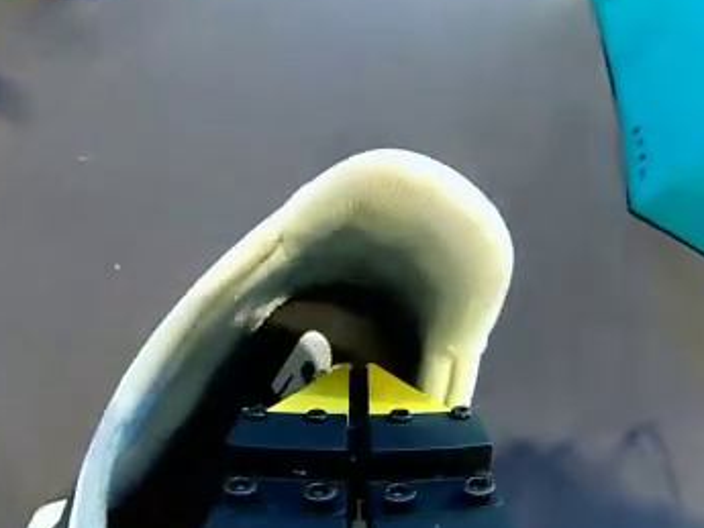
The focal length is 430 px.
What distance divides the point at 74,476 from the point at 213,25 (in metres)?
0.246

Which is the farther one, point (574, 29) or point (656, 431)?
point (574, 29)

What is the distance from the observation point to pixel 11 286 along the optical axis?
0.489 ft

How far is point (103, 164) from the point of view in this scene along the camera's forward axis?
0.579 feet

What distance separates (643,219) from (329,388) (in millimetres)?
279

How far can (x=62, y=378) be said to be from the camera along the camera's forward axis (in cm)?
14.7

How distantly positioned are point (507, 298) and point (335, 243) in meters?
0.144

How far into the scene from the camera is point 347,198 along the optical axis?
0.283 ft

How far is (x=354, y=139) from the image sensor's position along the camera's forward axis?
215mm

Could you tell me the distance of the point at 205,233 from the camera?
18.2 cm

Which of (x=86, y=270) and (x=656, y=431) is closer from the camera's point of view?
(x=86, y=270)

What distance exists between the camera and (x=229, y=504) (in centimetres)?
6.1

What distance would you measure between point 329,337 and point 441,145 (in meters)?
0.151

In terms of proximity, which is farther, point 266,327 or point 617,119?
point 617,119

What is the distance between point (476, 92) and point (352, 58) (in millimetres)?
83

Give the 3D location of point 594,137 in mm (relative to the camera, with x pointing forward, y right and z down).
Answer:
(272, 180, -89)

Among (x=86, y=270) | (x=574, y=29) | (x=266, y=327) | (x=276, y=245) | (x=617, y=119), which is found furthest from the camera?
(x=574, y=29)

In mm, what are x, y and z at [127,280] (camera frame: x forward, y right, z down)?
(167, -96, 9)

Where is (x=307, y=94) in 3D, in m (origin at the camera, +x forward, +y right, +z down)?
(0.217, -0.024, -0.090)

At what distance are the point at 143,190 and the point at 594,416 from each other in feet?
0.862

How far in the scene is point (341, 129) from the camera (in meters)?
0.216

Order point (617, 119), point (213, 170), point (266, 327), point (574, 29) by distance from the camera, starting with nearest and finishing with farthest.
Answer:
point (266, 327)
point (213, 170)
point (617, 119)
point (574, 29)

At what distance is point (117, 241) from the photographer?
0.170 m
